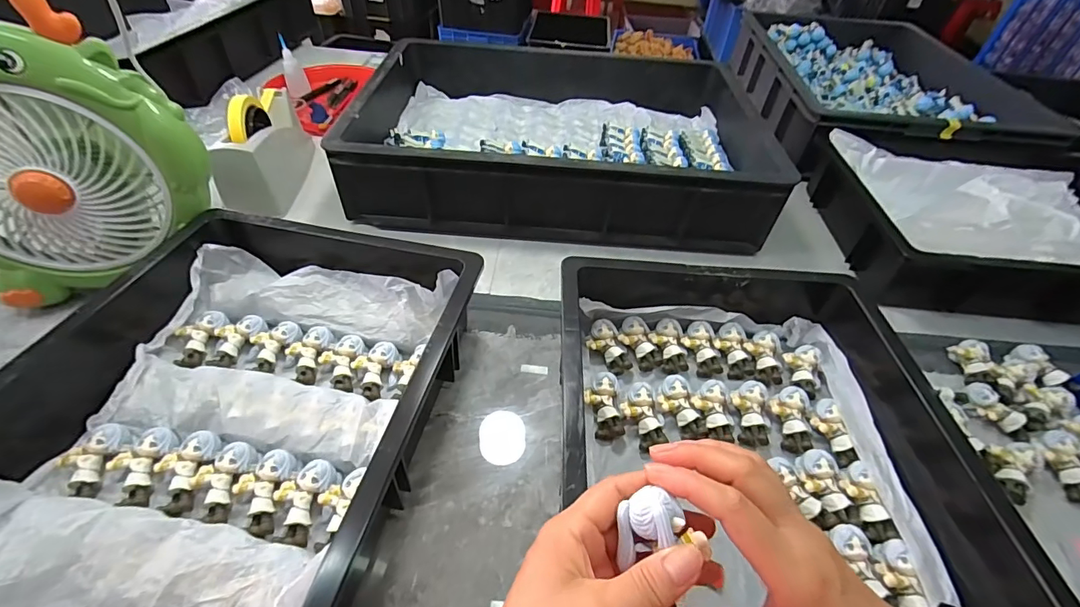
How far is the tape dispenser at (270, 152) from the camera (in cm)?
64.8
